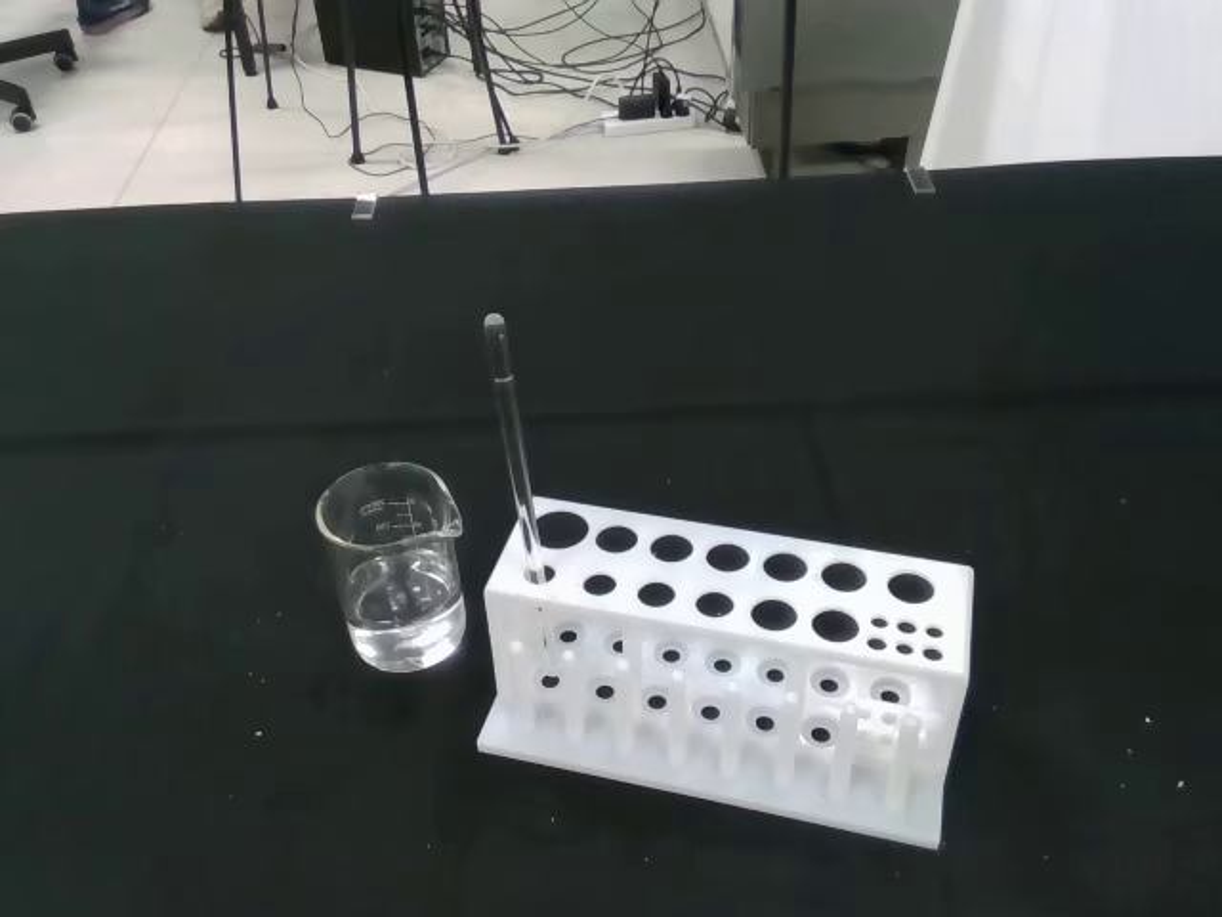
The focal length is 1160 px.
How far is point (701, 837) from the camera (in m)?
0.557
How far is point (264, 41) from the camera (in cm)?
322.8
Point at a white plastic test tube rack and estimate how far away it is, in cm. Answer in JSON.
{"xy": [766, 673], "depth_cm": 55.0}
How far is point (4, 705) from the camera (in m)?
0.632
